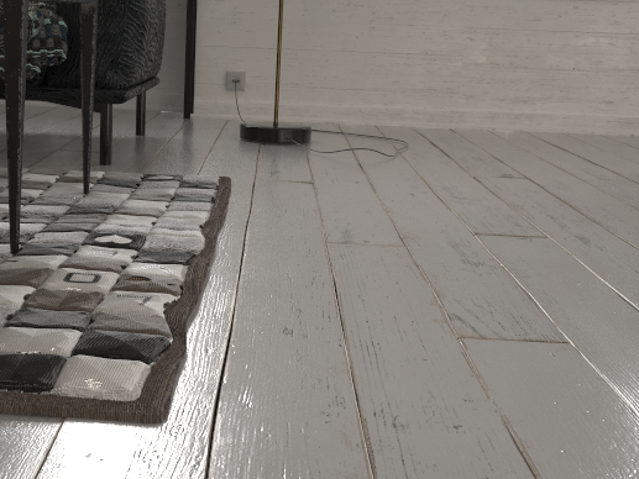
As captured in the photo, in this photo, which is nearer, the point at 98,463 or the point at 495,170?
the point at 98,463

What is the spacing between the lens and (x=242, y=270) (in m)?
1.86

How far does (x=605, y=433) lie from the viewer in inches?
47.8

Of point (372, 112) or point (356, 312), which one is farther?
point (372, 112)

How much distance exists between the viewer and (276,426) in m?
1.16

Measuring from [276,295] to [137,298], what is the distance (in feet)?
0.84

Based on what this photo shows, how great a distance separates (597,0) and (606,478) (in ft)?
12.7

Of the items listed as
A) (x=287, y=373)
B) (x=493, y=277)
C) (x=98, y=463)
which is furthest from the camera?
(x=493, y=277)

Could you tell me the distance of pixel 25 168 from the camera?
2.82 m

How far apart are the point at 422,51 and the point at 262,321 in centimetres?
329

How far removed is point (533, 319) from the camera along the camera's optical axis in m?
1.67

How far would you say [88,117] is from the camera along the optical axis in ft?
8.04

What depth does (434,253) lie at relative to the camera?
83.0 inches

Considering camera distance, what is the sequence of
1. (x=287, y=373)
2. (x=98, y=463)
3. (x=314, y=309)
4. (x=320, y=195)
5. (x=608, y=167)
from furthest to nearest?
(x=608, y=167)
(x=320, y=195)
(x=314, y=309)
(x=287, y=373)
(x=98, y=463)

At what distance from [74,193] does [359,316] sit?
1.08 meters

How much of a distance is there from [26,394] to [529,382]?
608 millimetres

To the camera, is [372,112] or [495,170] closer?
[495,170]

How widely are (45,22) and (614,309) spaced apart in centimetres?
187

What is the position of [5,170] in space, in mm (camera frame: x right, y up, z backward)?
(-807, 176, -2754)

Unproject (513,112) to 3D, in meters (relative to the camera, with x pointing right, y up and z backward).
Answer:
(0.82, 0.54, -4.74)

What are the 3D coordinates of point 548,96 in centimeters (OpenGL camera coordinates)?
(97, 61, -474)

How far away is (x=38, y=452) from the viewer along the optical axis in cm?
105

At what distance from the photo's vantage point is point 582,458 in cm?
114
